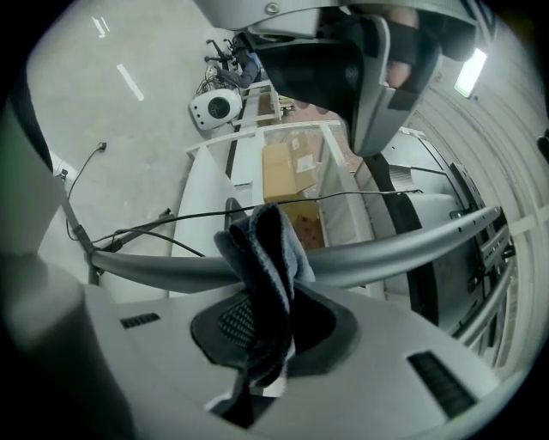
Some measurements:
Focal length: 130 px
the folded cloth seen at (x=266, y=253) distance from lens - 7.7 cm.
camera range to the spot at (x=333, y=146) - 63.5 cm.
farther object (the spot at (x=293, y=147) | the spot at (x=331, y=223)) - The spot at (x=331, y=223).
